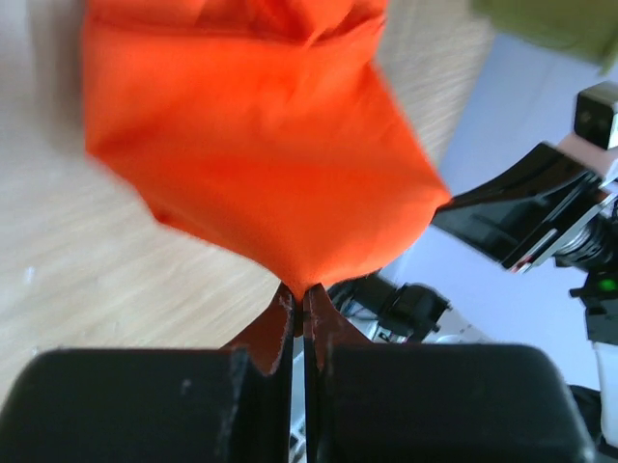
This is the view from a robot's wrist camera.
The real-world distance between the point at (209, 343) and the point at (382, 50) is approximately 31.1 cm.
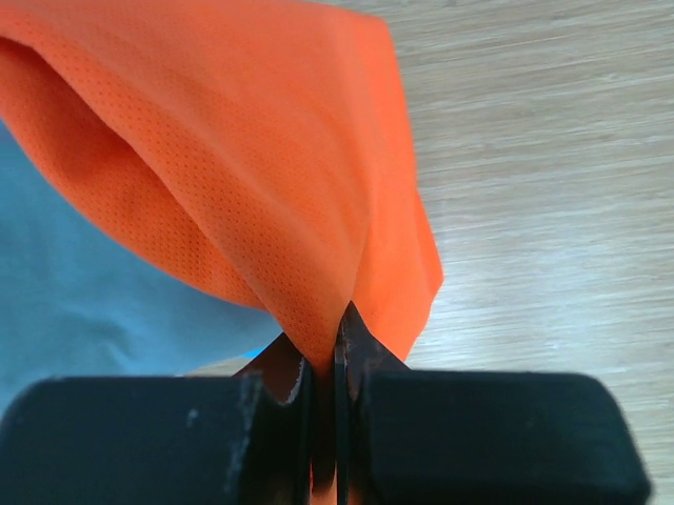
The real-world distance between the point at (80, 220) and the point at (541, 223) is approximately 34.3 cm.
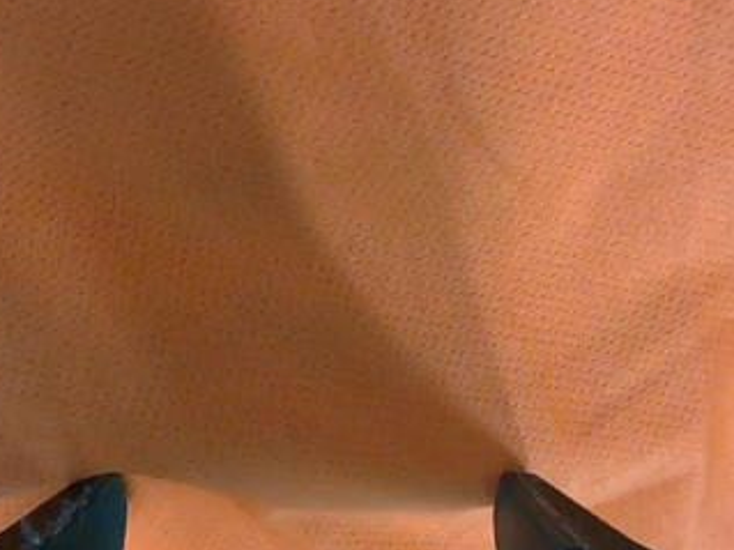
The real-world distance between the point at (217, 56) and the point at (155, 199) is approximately 2.1 cm.
